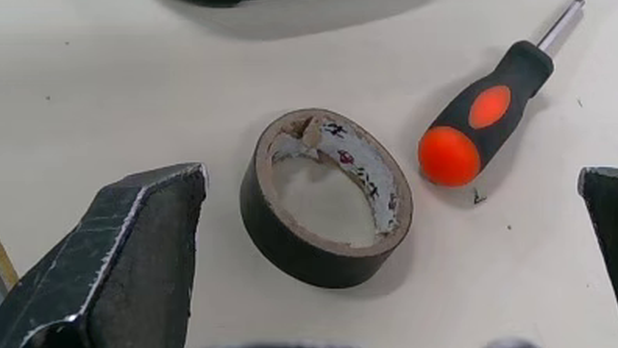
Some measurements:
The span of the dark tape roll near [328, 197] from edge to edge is 2.0 inches.
